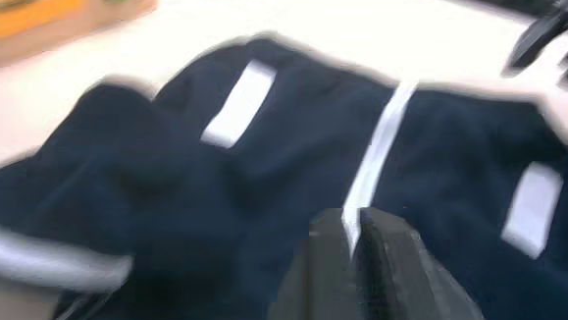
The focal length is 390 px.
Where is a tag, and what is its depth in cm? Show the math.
Pixel: (530, 216)
Edges: (511, 203), (552, 216)
Apparent span = √((552 − 511)² + (216 − 203)²) = 43 px
Real span ≈ 2.9 cm
Distance from the camera = focal length × real span / apparent span = 390 × 2.9 / 43 = 26.3 cm
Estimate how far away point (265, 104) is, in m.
0.303
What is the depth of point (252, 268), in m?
0.198
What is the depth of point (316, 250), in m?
0.073
